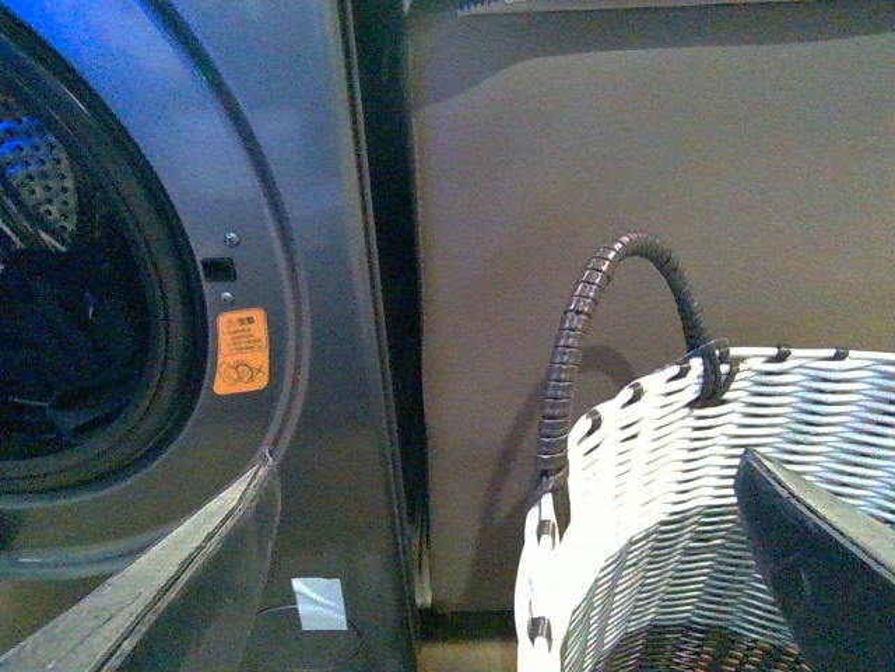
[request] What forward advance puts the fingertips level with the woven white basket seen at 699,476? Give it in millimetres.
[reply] about 187 millimeters
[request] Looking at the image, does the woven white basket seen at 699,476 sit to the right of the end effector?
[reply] yes
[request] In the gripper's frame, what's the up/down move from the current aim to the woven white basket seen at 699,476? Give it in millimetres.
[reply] down by 180 millimeters
